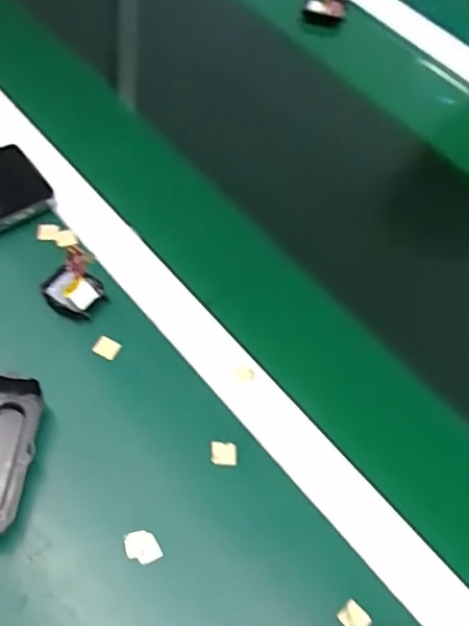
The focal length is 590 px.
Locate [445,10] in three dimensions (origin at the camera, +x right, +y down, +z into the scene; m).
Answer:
(0.231, -0.337, 0.842)

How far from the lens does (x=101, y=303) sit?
1.509ft

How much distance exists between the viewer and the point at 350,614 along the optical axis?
35.9 cm

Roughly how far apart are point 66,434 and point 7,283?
136mm

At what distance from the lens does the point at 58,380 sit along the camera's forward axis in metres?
0.426

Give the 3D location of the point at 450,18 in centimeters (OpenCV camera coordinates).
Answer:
(23.6, -32.7, 83.9)

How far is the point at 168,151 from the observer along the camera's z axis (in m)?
0.643

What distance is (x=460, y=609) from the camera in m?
0.382

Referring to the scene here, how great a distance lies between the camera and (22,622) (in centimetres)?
31.9

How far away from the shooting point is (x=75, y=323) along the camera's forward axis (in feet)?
1.475

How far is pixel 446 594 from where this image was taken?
388mm

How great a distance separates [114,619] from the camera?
33.4 centimetres

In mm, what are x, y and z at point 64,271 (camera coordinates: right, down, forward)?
(-139, -29, 468)
